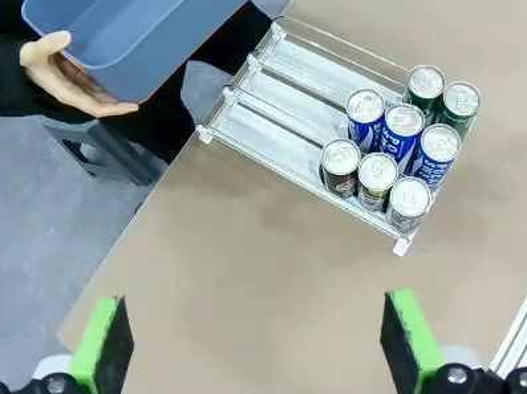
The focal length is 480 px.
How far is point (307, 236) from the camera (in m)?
0.70
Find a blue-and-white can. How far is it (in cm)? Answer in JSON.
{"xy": [404, 117], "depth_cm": 59.3}
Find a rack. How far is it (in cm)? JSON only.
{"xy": [279, 110], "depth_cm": 78.0}
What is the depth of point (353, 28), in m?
0.82
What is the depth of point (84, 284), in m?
1.66
